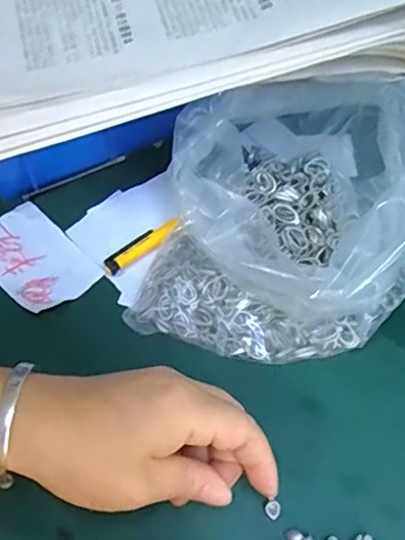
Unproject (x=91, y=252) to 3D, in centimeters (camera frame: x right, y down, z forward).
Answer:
(-7.2, -1.1, 37.7)

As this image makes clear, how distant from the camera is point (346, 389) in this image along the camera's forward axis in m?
0.349

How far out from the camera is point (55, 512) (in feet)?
1.008

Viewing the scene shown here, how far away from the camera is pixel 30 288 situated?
1.188ft

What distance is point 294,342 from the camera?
346mm

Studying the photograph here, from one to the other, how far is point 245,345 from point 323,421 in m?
0.062

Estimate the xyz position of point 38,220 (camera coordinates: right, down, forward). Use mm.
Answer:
(-108, -32, 385)

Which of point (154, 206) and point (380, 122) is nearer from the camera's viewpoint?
point (380, 122)

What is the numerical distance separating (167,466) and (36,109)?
0.185 metres

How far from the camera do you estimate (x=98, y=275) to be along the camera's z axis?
0.370 m

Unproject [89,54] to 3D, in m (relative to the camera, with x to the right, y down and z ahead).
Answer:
(-0.059, -0.111, 0.312)

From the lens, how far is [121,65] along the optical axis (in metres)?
0.308

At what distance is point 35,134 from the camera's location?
295mm

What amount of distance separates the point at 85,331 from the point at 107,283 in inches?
1.31

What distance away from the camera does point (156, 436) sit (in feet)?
0.802

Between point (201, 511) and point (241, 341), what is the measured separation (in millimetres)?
99

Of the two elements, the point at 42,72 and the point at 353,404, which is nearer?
the point at 42,72

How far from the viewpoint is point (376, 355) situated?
0.361m

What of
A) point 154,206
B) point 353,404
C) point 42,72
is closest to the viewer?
point 42,72

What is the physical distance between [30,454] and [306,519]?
0.158m

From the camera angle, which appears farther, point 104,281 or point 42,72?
point 104,281

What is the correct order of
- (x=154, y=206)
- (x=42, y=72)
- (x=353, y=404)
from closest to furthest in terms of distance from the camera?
(x=42, y=72) < (x=353, y=404) < (x=154, y=206)

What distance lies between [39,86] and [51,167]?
93mm
